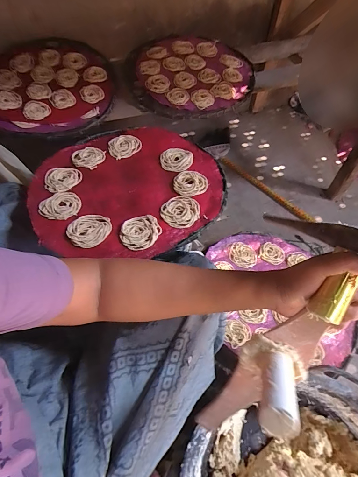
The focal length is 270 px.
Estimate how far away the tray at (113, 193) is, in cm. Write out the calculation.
Edges: (26, 193), (225, 193)
True size ≈ 38.9 cm
Size in pixels = 225 - 26 = 199 px
Depth = focal length × true size / size in pixels = 270 × 38.9 / 199 = 52.8 cm
